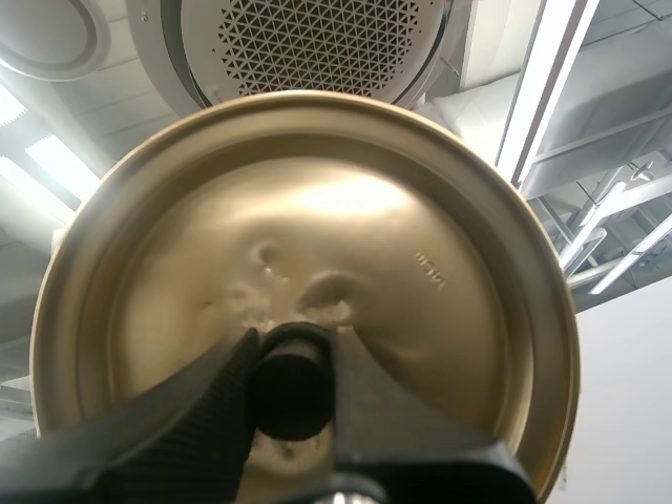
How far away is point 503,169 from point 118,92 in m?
2.09

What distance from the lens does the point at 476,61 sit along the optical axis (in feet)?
7.67

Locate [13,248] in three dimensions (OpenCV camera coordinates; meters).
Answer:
(-1.866, -0.015, 2.282)

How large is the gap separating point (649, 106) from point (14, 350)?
415.1 centimetres

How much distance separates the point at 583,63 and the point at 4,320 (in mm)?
3692

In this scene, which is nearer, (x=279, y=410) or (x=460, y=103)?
(x=279, y=410)

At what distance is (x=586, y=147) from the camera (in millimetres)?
2458

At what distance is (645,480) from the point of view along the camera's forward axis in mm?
488

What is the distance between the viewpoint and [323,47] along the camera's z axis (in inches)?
15.83

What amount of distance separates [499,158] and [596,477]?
6.383 feet

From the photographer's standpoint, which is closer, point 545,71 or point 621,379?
point 621,379

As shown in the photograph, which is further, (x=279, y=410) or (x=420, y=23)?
(x=420, y=23)

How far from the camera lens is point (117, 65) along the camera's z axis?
194.2 centimetres

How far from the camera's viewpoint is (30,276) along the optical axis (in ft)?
7.92

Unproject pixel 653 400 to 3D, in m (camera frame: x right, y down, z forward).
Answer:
(0.400, 0.193, 0.522)

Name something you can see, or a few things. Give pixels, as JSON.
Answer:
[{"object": "gold lid", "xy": [305, 284]}]

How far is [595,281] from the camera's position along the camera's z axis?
14.070 feet

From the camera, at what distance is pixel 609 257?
4547 millimetres
